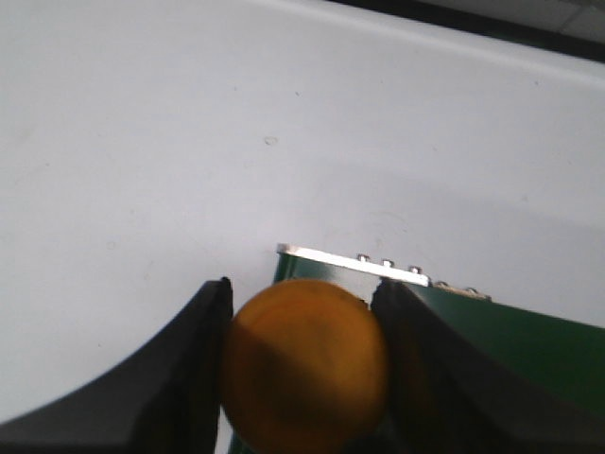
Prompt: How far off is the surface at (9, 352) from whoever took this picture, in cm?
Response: 29.4cm

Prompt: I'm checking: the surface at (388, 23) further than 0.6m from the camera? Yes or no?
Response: No

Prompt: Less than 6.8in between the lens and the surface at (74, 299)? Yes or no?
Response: No

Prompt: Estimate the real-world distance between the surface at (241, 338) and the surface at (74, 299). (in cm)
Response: 23.7cm

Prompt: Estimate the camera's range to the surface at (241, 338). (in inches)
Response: 4.3in

